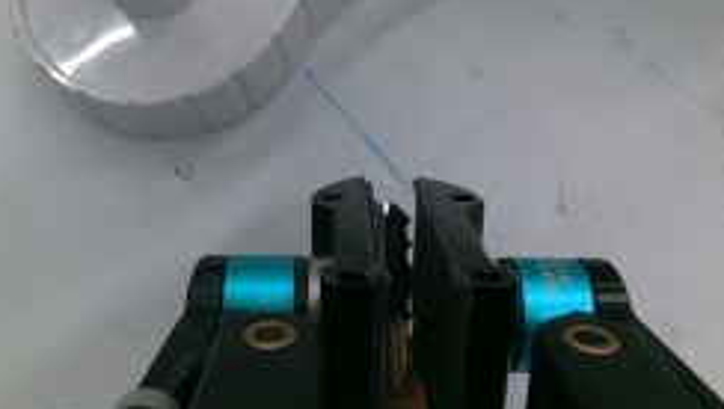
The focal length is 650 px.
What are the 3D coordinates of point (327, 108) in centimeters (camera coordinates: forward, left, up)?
(13.1, 0.7, 2.0)

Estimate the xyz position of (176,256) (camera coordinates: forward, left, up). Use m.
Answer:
(0.124, 0.036, -0.010)

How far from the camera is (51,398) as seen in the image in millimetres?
119

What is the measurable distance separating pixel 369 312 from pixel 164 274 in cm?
6.2

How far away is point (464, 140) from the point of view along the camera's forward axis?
0.423 feet

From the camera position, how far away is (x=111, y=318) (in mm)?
122

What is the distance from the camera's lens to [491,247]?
12.4 cm

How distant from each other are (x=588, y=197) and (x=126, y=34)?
94 mm

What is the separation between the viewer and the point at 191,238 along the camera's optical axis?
0.411 ft

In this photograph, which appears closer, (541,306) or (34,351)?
(541,306)

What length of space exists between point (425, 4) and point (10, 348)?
0.11 meters

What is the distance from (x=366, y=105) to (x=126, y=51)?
0.156 feet

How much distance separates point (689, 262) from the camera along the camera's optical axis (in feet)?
0.40

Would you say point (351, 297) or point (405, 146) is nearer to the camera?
point (351, 297)

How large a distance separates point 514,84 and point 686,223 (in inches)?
1.65

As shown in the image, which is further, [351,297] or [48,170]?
[48,170]

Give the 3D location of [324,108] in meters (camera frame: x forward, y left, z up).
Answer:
(0.131, 0.008, 0.020)

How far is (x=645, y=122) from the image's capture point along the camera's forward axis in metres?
0.13

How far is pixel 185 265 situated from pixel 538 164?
0.235 feet

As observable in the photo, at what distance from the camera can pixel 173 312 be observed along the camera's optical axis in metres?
0.12

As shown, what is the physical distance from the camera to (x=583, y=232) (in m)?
0.12
